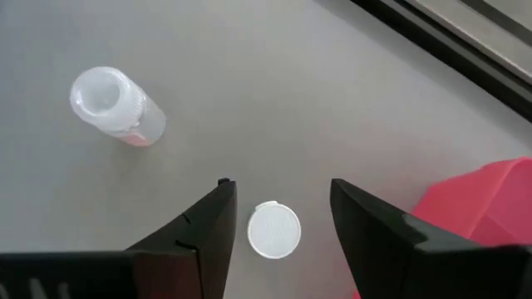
* **the white cap at (274, 227) horizontal offset from tool tip:** 0.4 centimetres left
* **fingertips → the white-capped bottle:** 10.6 centimetres
* **fingertips to the white cap at (274, 227) along approach axis:** 5.7 centimetres
* **in-hand camera vertical offset from the tool axis to the white cap at (274, 227):** 5.6 centimetres down
